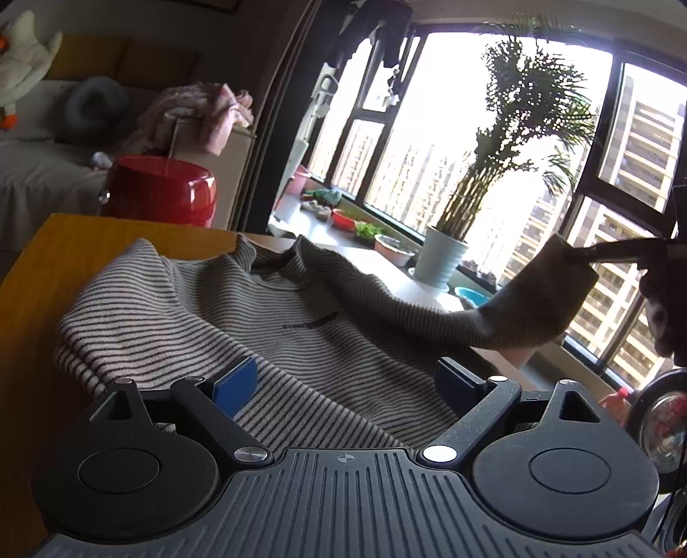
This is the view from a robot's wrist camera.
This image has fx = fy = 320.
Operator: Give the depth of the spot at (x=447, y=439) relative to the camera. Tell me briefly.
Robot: Around 0.07 metres.
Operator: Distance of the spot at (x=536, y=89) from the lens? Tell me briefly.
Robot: Estimated at 1.54 metres.
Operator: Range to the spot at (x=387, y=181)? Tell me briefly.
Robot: Close to 3.01 metres.
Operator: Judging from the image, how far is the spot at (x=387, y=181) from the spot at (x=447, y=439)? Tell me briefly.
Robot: roughly 3.15 metres
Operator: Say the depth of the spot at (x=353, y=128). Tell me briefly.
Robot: 3.41 metres from the camera.
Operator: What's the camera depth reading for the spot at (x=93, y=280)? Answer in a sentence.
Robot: It's about 0.14 metres away.
